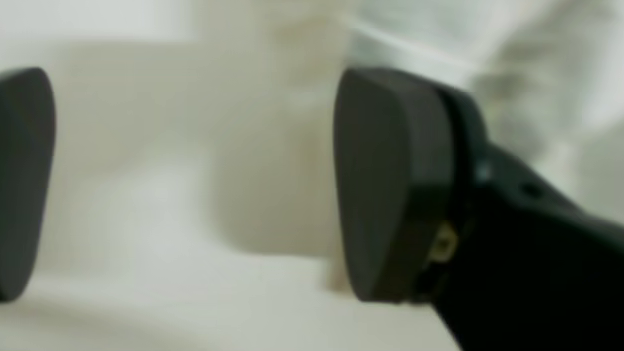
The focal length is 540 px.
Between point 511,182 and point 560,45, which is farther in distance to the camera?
point 560,45

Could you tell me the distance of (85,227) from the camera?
0.552ft

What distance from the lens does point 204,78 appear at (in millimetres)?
147

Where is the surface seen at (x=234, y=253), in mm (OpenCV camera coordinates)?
(-24, 24, 167)

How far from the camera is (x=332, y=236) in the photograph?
0.163 m

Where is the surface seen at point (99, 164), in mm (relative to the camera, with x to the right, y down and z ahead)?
(-66, -3, 160)

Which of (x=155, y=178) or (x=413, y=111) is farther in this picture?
(x=155, y=178)

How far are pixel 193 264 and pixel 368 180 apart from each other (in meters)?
0.092

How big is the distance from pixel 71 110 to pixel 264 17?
0.065 m

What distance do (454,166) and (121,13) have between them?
4.04 inches

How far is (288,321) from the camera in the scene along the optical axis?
17.6 centimetres

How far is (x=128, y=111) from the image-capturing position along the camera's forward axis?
152 mm

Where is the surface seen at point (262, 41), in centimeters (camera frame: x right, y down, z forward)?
(-1.4, -3.6, 14.3)

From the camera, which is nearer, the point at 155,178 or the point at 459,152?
the point at 459,152

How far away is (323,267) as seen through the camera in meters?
0.168

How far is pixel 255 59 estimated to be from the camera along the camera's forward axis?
0.475 ft

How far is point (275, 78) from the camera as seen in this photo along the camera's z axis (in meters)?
0.146

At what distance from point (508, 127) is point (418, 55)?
0.094ft

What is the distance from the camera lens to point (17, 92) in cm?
8.9

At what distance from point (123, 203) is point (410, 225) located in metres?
0.110

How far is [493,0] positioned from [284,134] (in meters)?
0.061
